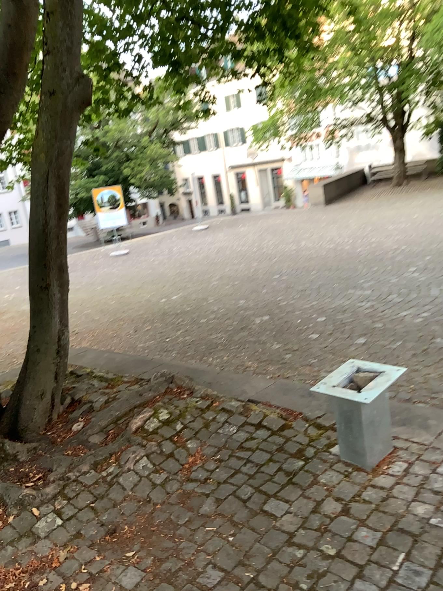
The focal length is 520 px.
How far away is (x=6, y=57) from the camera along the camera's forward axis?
197 centimetres

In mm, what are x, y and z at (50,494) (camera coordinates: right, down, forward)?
(-843, 982, 2571)

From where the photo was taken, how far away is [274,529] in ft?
7.05

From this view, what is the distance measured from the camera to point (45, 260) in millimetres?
3226

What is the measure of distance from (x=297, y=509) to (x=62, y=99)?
257cm

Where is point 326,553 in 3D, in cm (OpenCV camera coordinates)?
(40, 98, 198)

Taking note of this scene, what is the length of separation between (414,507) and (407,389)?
150cm

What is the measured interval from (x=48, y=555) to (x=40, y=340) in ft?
4.58

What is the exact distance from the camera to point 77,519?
2.41 meters

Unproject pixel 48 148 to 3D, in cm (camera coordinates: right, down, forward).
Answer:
(-106, -90, 316)

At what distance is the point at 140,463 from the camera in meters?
2.73

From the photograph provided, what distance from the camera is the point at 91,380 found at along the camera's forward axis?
3849 millimetres

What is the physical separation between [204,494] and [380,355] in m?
2.34

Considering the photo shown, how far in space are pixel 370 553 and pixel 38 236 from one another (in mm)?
2490

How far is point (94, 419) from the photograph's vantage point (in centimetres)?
322

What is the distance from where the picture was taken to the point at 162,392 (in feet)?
11.2

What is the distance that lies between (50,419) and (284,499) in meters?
1.70

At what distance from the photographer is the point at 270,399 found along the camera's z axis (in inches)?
130
